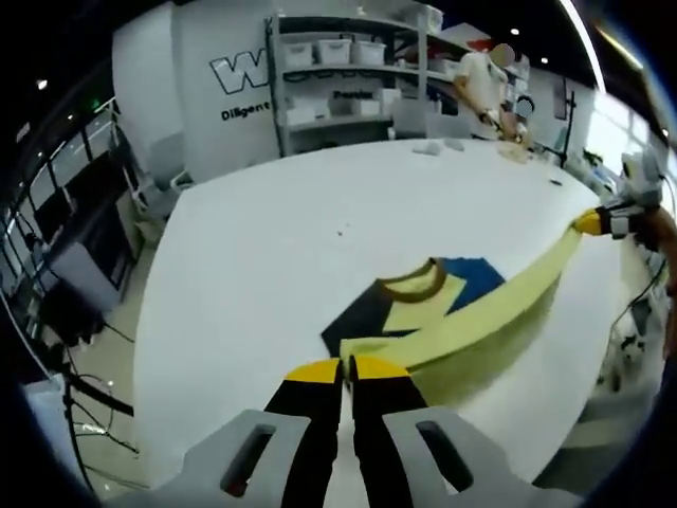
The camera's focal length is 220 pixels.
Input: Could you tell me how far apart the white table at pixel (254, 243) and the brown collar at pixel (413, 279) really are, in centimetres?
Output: roughly 33.3 centimetres
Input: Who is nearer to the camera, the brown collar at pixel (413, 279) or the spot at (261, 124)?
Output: The brown collar at pixel (413, 279) is nearer.
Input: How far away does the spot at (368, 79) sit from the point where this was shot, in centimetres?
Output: It's roughly 217.1 centimetres from the lens.
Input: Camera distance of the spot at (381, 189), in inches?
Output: Roughly 24.1 inches from the viewpoint.
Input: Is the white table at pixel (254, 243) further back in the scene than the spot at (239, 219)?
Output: No.
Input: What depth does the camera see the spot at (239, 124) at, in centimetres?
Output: That's 192.7 centimetres.
